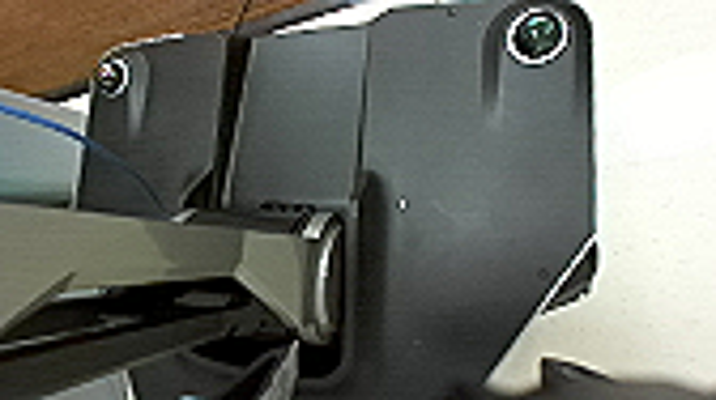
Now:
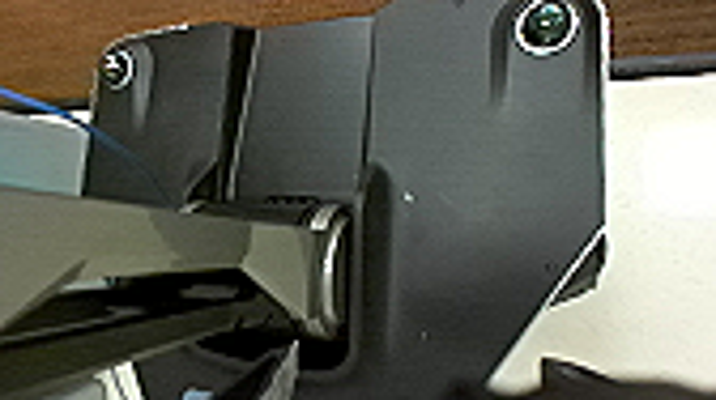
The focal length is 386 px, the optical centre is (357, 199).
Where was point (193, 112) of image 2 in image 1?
[189, 121]
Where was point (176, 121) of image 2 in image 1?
[172, 131]
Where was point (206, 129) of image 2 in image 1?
[202, 136]
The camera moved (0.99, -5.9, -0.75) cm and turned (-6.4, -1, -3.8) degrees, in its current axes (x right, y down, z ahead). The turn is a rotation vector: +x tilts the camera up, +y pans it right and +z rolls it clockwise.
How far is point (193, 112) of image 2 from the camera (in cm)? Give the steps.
In image 1: (189, 121)
Lens distortion: small
Without the rotation = (189, 121) rotated by (6.4, 1, 3.8) degrees = (199, 65)
Parallax in y = 65 - 112 = -47 px
Pixels from centre = 65 - 199 = -134 px
Depth = (focal length × move down - pixels from centre × move ahead) / parallax = (386 × (-5.9) - (-134) × (-0.75)) / (-47) = (-2277.4 - 100.5) / (-47) = -2377.9 / (-47) = 50.6 cm
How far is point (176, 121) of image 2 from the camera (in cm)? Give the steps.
In image 1: (172, 131)
Lens distortion: small
Without the rotation = (172, 131) rotated by (6.4, 1, 3.8) degrees = (182, 74)
Parallax in y = 74 - 121 = -47 px
Pixels from centre = 74 - 199 = -125 px
Depth = (focal length × move down - pixels from centre × move ahead) / parallax = (386 × (-5.9) - (-125) × (-0.75)) / (-47) = (-2277.4 - 93.75) / (-47) = -2371.15 / (-47) = 50.5 cm
